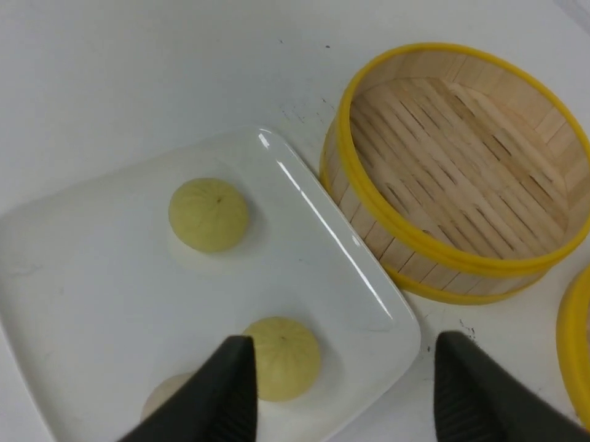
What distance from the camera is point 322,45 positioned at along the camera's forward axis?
558 millimetres

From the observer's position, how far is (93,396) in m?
0.348

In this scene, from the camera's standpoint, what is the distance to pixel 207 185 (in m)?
0.401

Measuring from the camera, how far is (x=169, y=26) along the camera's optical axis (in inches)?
20.84

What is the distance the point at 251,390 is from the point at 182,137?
0.382 m

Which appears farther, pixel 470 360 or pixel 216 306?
pixel 216 306

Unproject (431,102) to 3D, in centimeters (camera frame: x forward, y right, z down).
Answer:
(50.6, 12.5, -10.9)

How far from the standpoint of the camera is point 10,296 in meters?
0.370

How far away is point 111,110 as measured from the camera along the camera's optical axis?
46.7 centimetres

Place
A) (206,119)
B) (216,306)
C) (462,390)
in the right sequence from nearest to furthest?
(462,390), (216,306), (206,119)

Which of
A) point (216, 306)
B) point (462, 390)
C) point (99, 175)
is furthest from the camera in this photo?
point (99, 175)

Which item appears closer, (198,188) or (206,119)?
(198,188)

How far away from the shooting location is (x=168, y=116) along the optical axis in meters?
0.475

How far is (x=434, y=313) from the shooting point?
16.82 inches

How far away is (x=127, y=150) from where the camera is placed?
45.0cm

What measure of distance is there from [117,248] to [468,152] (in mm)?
299

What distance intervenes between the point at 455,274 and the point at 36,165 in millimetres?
319

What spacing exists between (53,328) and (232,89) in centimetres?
25.2

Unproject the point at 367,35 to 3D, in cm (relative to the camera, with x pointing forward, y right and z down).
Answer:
(57.9, 7.5, -19.3)

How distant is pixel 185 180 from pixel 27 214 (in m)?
0.112

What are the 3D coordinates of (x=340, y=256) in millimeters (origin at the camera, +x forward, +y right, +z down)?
(429, 35, 28)

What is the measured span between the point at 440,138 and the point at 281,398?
0.871ft

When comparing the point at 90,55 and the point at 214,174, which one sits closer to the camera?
the point at 214,174
